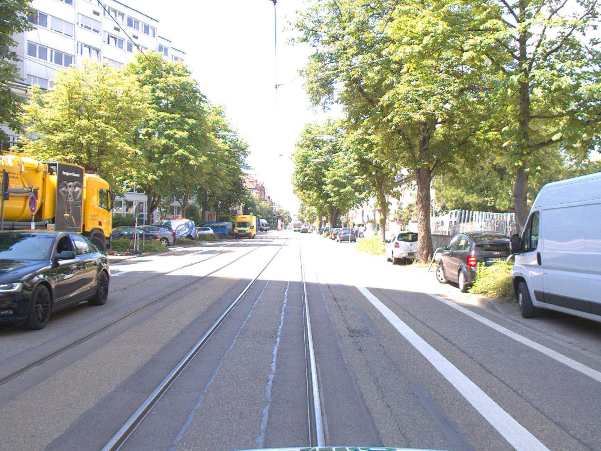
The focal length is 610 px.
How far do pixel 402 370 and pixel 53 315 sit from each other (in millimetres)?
5582

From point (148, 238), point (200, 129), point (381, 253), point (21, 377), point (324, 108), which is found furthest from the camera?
point (200, 129)

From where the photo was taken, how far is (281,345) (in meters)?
7.96

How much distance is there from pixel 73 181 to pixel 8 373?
19.5 meters

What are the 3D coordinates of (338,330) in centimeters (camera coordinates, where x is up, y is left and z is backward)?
(-154, -58, -939)

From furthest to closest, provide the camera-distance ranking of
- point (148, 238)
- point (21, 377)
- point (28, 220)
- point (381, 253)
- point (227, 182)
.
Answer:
point (227, 182)
point (148, 238)
point (381, 253)
point (28, 220)
point (21, 377)

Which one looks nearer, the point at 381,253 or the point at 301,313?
the point at 301,313

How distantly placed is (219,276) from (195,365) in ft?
41.4

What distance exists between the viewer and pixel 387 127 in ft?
80.6

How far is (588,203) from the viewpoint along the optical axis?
8.99m

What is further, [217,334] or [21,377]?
[217,334]

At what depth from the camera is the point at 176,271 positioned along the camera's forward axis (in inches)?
818

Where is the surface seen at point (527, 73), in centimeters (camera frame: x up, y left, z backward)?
(319, -499, -1319)

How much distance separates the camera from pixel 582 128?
40.2 feet

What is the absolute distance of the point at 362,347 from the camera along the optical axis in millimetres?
8077

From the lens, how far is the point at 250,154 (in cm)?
7504

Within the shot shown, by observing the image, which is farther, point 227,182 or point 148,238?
point 227,182

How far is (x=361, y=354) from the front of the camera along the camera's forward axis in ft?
24.7

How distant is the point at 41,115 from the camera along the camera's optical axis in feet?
101

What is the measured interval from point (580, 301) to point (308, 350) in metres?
4.53

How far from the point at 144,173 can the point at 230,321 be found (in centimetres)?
2837

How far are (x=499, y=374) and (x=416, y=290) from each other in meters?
9.95

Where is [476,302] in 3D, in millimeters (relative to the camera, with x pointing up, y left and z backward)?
(-1697, -4093, -13973)
